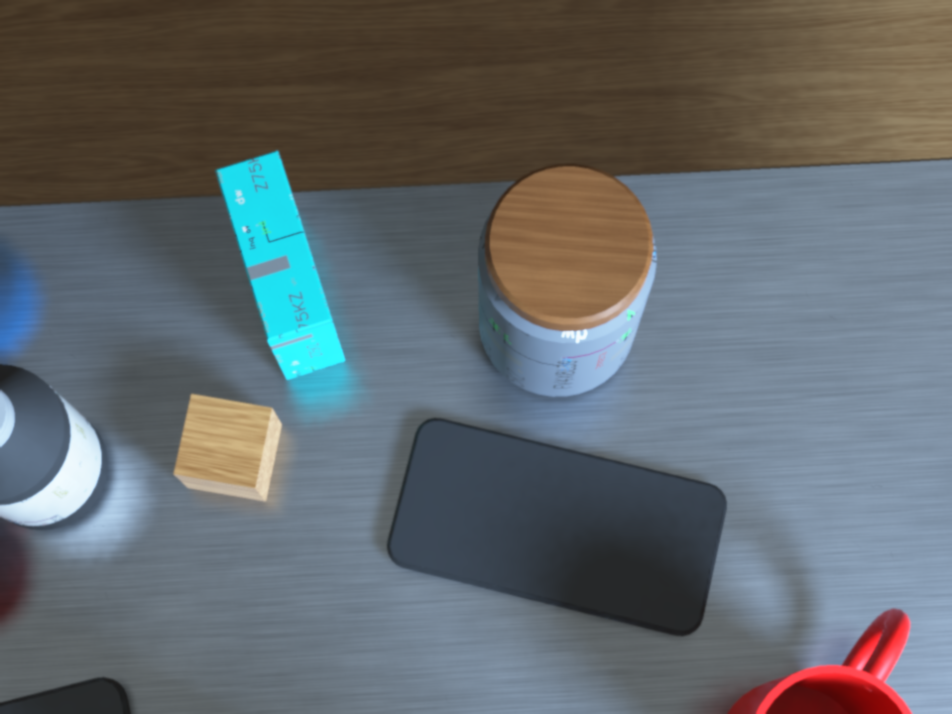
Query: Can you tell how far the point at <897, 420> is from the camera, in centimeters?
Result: 79.6 cm.
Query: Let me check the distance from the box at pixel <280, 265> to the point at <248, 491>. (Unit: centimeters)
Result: Best guess: 10.5 cm.
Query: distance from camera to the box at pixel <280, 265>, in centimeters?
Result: The box at pixel <280, 265> sits about 73.8 cm away.
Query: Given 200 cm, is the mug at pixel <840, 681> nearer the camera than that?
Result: yes
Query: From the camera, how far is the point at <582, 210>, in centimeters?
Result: The point at <582, 210> sits about 68.9 cm away.
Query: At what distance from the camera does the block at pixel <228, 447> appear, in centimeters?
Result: Looks like 75.8 cm.
